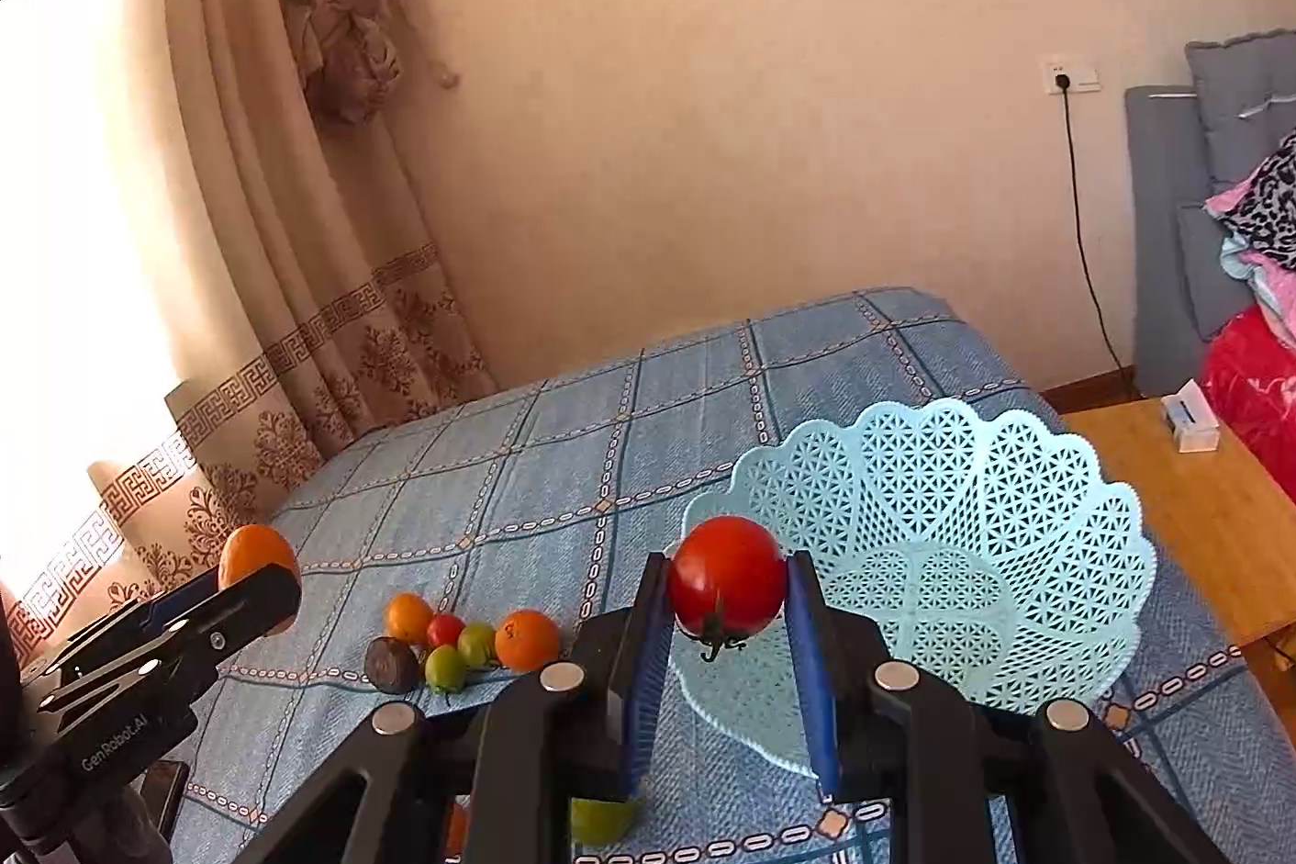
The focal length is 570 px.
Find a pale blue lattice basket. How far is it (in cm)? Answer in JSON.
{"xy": [1010, 516], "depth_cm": 27.0}
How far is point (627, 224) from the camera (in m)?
1.175
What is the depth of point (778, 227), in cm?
118.8
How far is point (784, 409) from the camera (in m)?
0.430
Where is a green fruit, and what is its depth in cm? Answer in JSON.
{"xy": [602, 817], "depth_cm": 19.2}
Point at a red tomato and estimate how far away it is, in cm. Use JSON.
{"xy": [724, 573], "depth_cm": 11.2}
